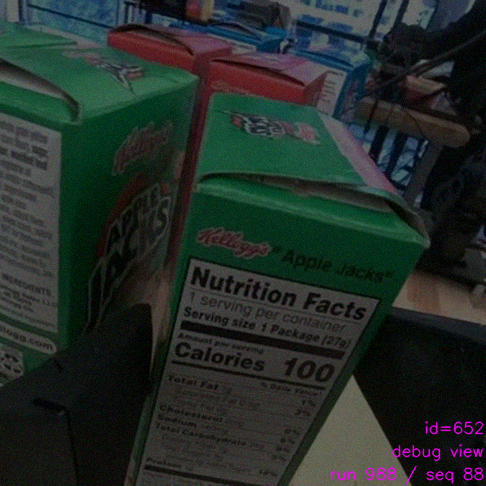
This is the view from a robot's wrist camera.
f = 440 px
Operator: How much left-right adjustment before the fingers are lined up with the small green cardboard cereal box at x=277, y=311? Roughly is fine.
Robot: right 3 millimeters
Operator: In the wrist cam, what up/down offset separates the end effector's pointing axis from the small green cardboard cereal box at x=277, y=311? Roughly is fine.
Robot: up 17 millimeters
